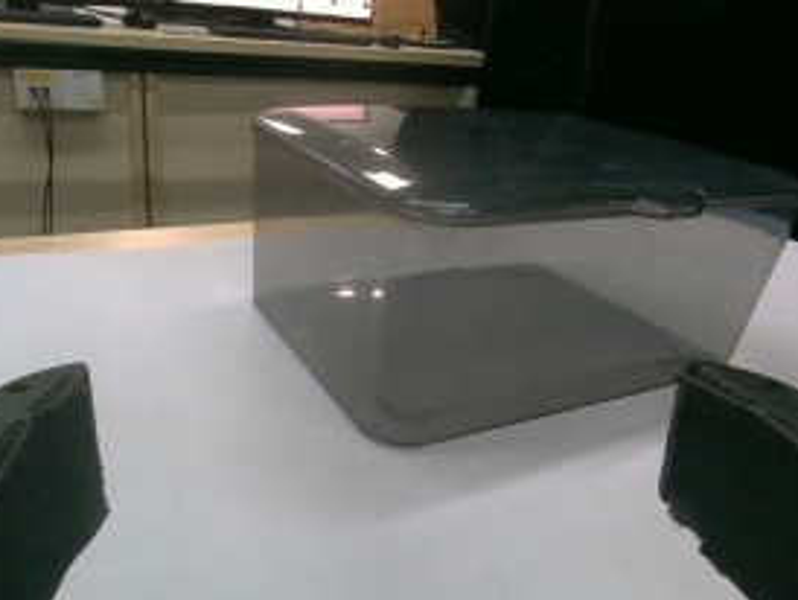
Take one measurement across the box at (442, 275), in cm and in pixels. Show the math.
Physical span ≈ 25.7 cm
Endpoints: (254, 275), (770, 275)
Apparent span = 770 - 254 = 516 px
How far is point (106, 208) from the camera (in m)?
1.477
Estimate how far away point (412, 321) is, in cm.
23.1
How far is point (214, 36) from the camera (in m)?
1.447
